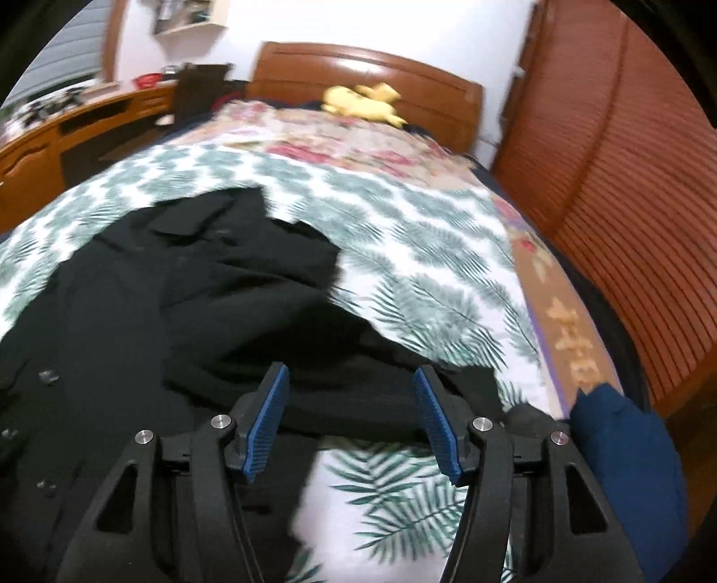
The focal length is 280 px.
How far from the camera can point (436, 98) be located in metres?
1.300

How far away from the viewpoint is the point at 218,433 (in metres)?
0.067

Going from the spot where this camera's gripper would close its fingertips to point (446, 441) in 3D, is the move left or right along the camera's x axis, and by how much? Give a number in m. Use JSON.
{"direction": "right", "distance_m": 0.028}

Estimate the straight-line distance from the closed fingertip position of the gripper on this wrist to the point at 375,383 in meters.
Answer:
0.132

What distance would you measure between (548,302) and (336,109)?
1.392 m

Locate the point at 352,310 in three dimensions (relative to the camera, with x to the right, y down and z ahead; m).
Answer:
(0.002, 0.016, 0.340)

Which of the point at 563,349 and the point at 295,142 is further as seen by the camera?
the point at 295,142

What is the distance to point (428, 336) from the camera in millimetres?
331

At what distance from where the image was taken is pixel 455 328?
347 millimetres

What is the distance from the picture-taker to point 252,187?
0.480 metres

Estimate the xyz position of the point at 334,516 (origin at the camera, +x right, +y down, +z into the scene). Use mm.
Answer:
(-13, 173, 168)

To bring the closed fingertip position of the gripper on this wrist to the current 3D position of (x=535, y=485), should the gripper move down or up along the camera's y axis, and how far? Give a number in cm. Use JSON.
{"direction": "down", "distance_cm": 2.0}

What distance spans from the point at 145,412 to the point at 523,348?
45.9 centimetres

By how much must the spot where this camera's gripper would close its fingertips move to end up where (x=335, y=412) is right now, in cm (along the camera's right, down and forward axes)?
(-1.4, 6.0, 8.8)

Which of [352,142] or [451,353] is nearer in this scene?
[451,353]

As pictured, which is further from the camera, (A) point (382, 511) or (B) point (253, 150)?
(B) point (253, 150)

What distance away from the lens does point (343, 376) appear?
247 millimetres

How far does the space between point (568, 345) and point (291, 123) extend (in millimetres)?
1379

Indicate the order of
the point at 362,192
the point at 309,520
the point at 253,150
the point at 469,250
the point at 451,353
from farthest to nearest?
the point at 253,150, the point at 362,192, the point at 469,250, the point at 451,353, the point at 309,520

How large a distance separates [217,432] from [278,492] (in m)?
0.148

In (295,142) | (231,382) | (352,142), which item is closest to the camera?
(231,382)

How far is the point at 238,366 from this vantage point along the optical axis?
8.38 inches

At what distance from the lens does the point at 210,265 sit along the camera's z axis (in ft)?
1.096

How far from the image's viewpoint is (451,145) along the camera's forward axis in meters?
1.446

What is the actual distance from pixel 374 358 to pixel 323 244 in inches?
7.67

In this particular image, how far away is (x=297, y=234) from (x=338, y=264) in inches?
3.01

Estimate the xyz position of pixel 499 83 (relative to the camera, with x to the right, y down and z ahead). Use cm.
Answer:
(97.3, -140.3, 119.5)
